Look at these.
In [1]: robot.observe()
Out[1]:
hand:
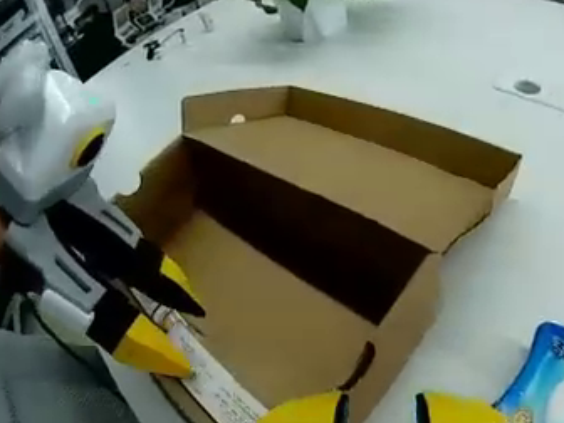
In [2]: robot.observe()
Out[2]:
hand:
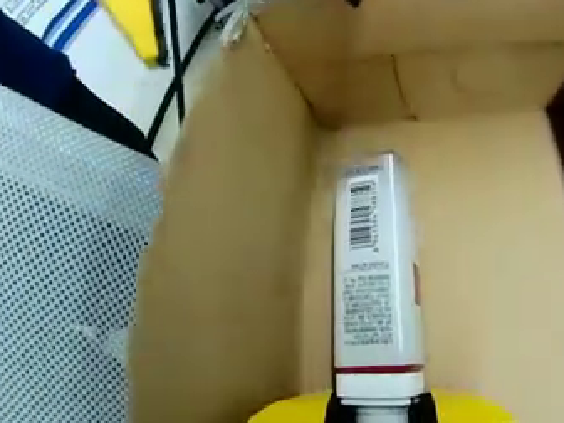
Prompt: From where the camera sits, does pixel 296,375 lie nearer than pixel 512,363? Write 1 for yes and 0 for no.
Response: 0

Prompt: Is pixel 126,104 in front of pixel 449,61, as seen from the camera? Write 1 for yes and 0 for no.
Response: 0

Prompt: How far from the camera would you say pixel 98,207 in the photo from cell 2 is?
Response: Somewhere near 196mm.

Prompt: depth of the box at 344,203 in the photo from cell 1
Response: 222mm or so.

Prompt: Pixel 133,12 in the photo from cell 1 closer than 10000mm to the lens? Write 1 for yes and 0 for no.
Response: 1

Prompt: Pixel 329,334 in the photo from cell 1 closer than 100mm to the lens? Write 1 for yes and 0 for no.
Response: 0

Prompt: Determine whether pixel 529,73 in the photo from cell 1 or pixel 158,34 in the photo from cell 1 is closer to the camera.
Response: Pixel 529,73 in the photo from cell 1 is in front.

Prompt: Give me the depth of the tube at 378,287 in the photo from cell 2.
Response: It's roughly 109mm from the lens.

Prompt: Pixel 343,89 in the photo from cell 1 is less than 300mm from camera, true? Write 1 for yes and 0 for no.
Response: 0

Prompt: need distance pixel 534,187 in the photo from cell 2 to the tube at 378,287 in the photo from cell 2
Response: Estimated: 87mm.

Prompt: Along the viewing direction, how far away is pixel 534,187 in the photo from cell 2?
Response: Estimated at 125mm.

